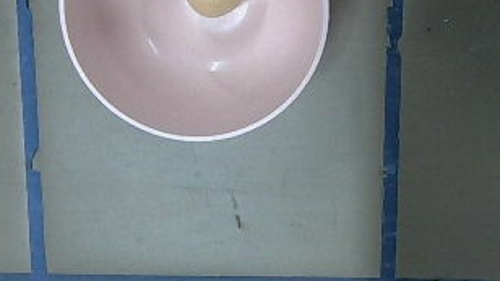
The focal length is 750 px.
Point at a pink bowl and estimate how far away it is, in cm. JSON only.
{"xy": [181, 73], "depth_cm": 47.4}
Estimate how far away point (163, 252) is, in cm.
51.2
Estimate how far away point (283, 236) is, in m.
0.509
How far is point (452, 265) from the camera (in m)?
0.511
